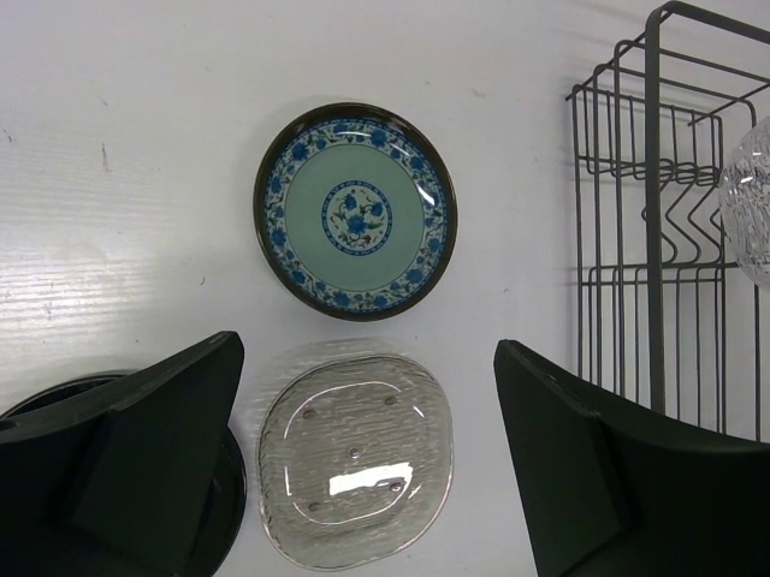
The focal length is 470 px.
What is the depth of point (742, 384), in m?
0.536
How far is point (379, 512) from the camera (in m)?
0.348
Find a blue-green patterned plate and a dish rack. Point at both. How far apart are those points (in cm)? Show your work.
Blue-green patterned plate: at (356, 209), depth ≈ 33.7 cm
Dish rack: at (647, 96), depth ≈ 31.2 cm
Difference across the image ≈ 20.8 cm
Depth difference = 33.7 − 31.2 = 2.5 cm
Total distance = √(difference across the image² + depth difference²) = √(20.8² + 2.5²) = 20.9 cm
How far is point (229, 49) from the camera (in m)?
0.303
